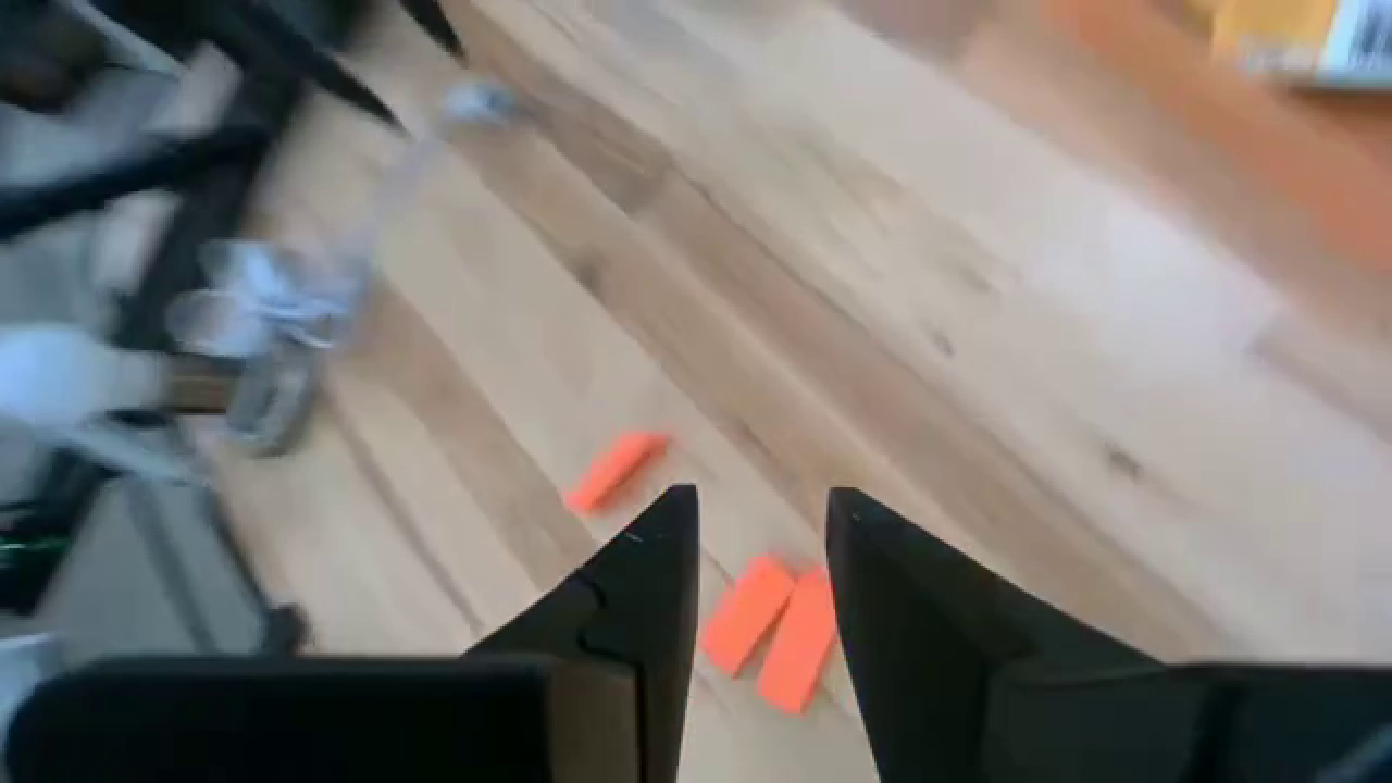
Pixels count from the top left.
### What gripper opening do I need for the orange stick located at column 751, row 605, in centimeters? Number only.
2.3

